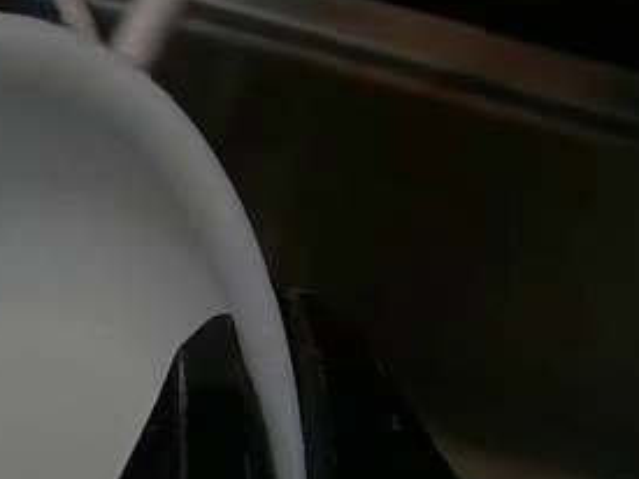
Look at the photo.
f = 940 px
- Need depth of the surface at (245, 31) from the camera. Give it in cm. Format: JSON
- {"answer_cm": 33.1}
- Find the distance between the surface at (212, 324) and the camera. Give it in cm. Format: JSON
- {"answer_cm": 8.8}
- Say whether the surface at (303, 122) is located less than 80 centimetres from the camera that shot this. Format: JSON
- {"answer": true}
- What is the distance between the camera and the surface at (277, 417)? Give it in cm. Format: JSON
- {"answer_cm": 7.8}
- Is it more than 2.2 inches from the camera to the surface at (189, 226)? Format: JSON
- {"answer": true}
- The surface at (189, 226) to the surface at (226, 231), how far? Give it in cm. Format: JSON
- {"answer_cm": 1.1}
